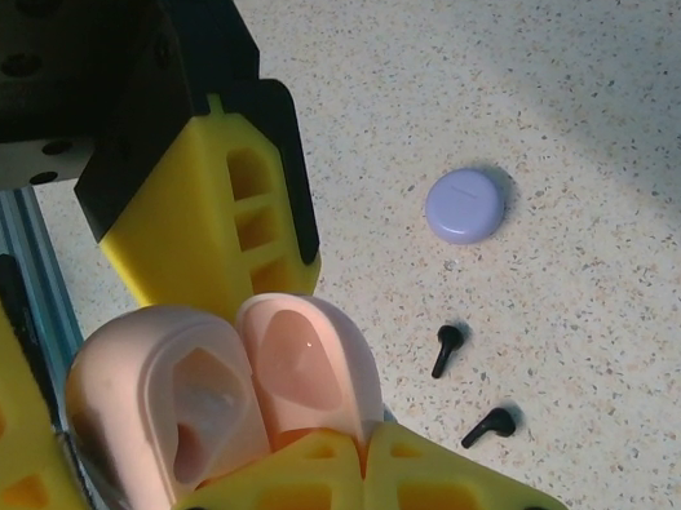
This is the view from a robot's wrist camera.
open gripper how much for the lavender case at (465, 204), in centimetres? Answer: 4.9 centimetres
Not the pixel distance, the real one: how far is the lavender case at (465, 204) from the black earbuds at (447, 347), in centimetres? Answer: 8.8 centimetres
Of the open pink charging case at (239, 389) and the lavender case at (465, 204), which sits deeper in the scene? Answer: the lavender case
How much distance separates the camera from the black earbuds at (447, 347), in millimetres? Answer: 298 millimetres
